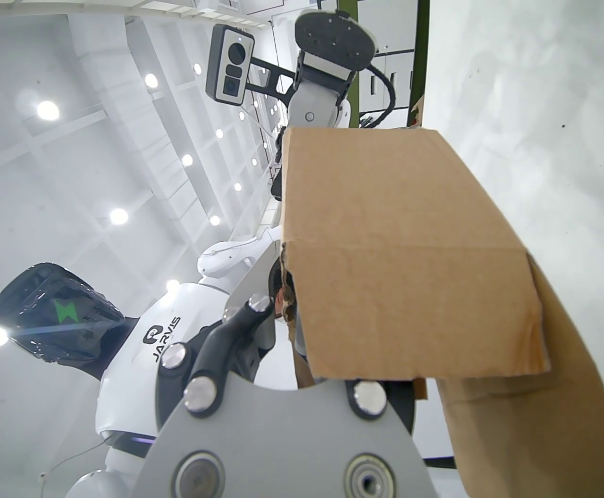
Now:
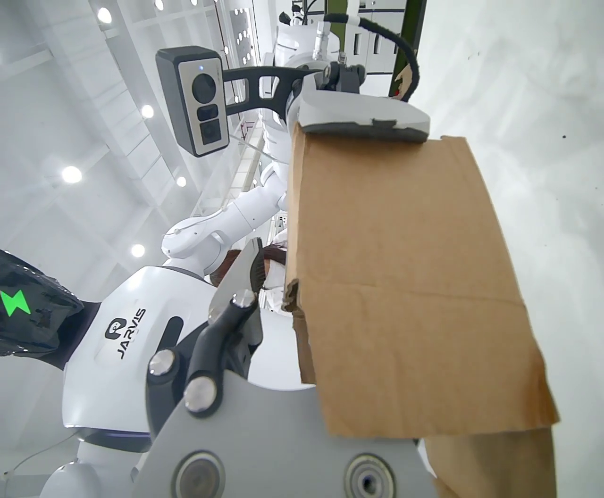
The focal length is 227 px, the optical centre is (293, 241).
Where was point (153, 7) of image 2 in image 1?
[192, 72]
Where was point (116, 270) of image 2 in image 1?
[152, 305]
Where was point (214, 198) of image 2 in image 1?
[244, 234]
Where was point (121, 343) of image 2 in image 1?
[157, 347]
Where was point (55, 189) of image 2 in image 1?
[103, 229]
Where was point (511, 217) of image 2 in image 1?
[528, 210]
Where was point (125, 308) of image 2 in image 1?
[162, 317]
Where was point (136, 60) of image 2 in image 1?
[179, 117]
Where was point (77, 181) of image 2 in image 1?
[123, 222]
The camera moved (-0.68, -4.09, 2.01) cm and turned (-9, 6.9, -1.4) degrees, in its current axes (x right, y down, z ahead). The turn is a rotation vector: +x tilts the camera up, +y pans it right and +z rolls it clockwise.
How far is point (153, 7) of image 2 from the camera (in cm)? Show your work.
In image 1: (192, 72)
Lens distortion: too large to triangulate
Depth ~ 374.8 cm
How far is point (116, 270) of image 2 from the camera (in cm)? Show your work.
In image 1: (152, 305)
Lens distortion: small
Without the rotation = (152, 305) rotated by (9, -6.9, 1.4) degrees = (115, 268)
Disparity in y = 268 - 270 = -2 px, too small to triangulate
Depth ~ 404.9 cm
